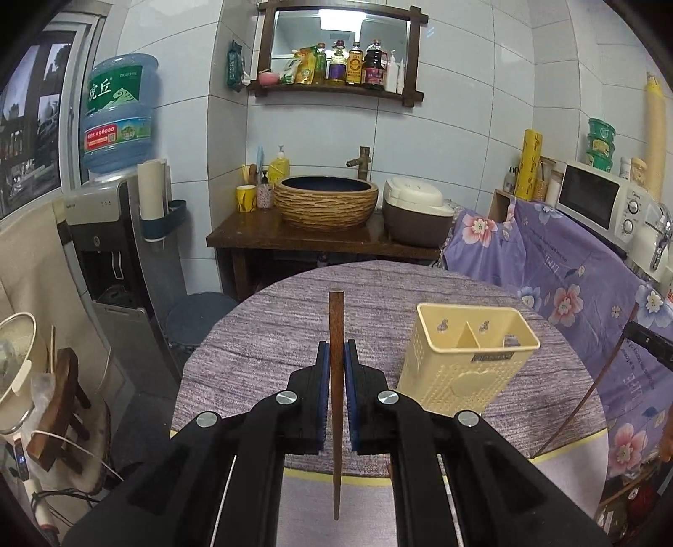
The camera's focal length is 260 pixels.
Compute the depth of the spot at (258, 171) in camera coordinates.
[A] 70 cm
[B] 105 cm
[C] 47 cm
[B] 105 cm
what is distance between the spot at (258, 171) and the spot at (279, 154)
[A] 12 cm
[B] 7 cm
[A] 12 cm
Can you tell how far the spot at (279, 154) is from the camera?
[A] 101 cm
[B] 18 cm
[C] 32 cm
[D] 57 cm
[A] 101 cm
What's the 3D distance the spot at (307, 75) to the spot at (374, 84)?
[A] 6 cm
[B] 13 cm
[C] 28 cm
[C] 28 cm
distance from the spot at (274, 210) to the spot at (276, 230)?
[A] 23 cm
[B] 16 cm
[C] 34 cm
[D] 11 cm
[A] 23 cm
